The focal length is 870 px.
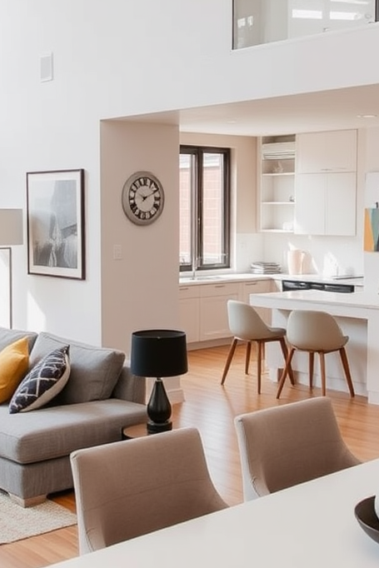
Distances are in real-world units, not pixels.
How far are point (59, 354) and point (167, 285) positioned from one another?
7.96 ft

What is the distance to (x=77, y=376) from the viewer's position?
5.29m

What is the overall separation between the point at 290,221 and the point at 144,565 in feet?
28.1

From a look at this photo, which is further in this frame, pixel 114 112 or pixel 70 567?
pixel 114 112

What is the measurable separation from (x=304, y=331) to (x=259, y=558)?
510 cm

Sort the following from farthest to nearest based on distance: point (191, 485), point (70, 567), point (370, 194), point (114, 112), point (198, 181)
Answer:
point (198, 181) → point (370, 194) → point (114, 112) → point (191, 485) → point (70, 567)

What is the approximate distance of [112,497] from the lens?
96.7 inches

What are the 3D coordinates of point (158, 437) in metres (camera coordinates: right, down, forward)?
(-0.09, 0.47, 2.66)

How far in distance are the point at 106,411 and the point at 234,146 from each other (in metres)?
6.05

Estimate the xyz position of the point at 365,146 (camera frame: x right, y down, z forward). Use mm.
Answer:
(1826, -1436, 9121)

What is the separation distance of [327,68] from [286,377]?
10.4 ft

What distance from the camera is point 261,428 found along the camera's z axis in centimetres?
291

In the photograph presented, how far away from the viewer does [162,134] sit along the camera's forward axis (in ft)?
24.4

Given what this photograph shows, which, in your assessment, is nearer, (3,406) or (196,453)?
(196,453)

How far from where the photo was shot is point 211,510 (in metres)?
2.69

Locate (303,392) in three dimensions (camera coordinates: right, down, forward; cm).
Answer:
(99, 95, 769)

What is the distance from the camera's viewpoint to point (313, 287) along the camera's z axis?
368 inches

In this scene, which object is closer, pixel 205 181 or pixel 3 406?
pixel 3 406

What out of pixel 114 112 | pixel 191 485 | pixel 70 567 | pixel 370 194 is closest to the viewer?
pixel 70 567

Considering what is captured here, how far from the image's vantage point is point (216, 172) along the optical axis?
34.4 ft

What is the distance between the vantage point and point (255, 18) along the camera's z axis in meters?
5.85

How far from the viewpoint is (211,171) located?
34.3 feet

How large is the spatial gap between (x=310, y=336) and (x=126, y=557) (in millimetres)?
5134
